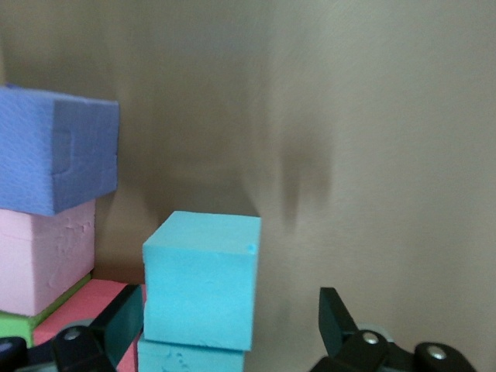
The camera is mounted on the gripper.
Would the light blue matte foam cube at pixel (x=157, y=356) have a bigger row number than the pink block at pixel (x=47, y=252) in an image array where row 0 is the top?
[A] yes
[B] no
A
If the image were spun a whole turn in its own plane, would the light blue block at pixel (x=200, y=256) lie to the left or right of the pink block at pixel (x=47, y=252)?
[A] left
[B] right
B
Sweeping your eyes right to left across the picture, which one do you see second, the pink block at pixel (x=47, y=252) or the light blue block at pixel (x=200, y=256)?
[A] the pink block
[B] the light blue block
A
